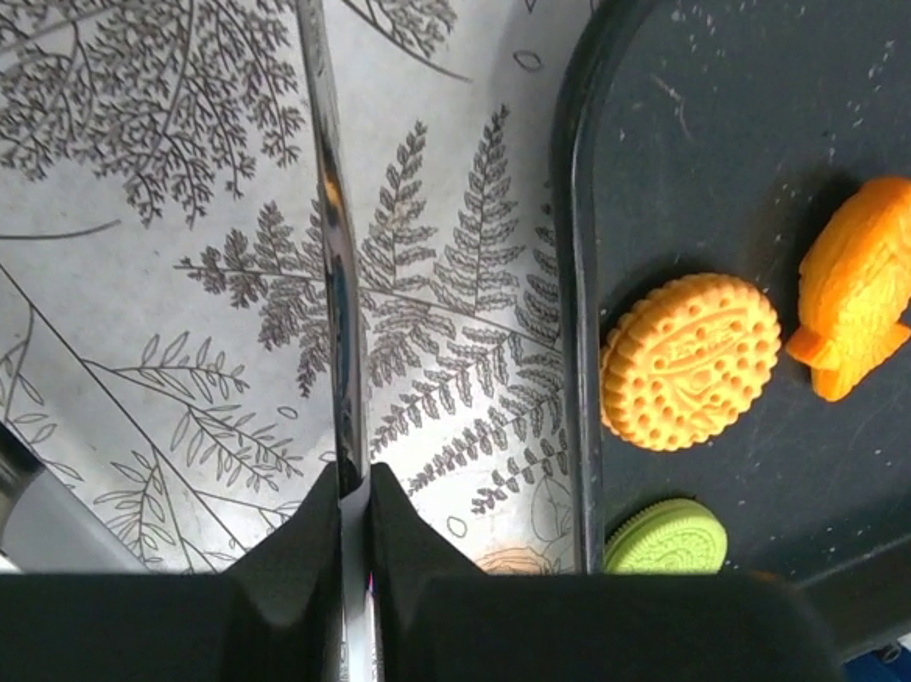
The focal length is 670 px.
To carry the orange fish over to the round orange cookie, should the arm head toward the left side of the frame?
yes
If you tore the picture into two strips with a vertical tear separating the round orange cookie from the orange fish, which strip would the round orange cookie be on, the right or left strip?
left
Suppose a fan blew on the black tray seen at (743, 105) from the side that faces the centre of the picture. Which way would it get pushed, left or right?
right
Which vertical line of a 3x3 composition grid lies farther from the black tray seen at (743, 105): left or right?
left
